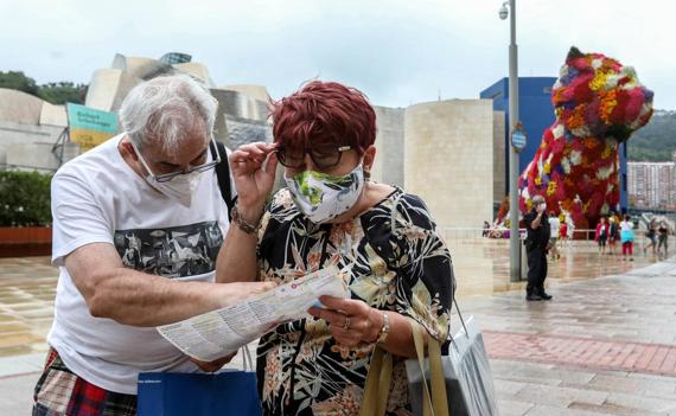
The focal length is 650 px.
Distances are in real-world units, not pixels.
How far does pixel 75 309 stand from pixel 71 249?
0.25 m

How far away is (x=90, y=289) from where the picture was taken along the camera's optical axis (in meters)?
1.43

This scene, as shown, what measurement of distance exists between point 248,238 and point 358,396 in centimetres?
46

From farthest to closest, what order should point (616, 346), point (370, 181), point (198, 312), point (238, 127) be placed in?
point (238, 127), point (616, 346), point (370, 181), point (198, 312)

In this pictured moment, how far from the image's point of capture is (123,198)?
163 centimetres

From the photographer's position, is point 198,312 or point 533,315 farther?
point 533,315

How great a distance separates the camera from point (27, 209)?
20136mm

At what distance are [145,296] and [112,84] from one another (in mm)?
41773

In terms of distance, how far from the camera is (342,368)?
4.96ft

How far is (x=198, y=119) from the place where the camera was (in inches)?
62.7

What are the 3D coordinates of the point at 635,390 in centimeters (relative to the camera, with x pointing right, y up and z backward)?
(214, -132, -465)

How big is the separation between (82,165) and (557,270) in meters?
15.0

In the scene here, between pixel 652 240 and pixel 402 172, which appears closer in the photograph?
pixel 652 240

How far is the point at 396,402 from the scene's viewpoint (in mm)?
1534

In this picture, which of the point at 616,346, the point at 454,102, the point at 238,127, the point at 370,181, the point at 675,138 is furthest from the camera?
the point at 675,138

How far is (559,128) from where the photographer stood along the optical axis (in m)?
26.5

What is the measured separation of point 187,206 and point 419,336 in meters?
0.70

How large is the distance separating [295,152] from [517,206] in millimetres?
11314

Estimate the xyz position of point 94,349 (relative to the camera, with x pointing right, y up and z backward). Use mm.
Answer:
(-605, -351, -1628)

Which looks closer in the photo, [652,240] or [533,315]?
[533,315]

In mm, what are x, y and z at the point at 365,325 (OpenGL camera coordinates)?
(58, -244, -1350)

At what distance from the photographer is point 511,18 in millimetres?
12736

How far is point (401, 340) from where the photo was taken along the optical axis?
144 cm
